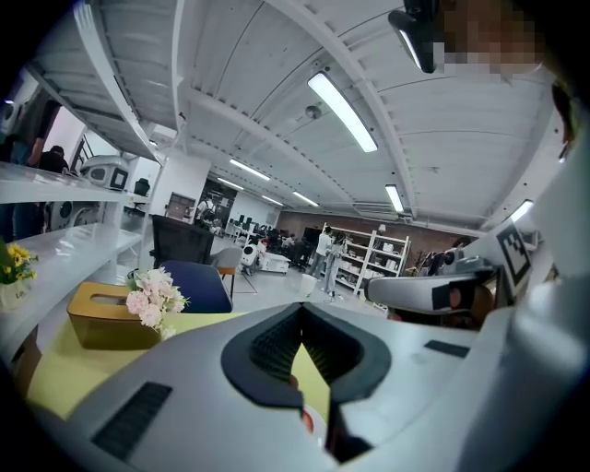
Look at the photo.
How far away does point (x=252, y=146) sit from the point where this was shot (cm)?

approximately 300.9 cm

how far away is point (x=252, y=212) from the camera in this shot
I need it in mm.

approximately 4983 mm

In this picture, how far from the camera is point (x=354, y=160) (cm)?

approximately 249.7 cm

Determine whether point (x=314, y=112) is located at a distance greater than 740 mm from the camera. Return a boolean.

true

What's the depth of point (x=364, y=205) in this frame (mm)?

approximately 4204 mm

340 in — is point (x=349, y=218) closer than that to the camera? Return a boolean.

true

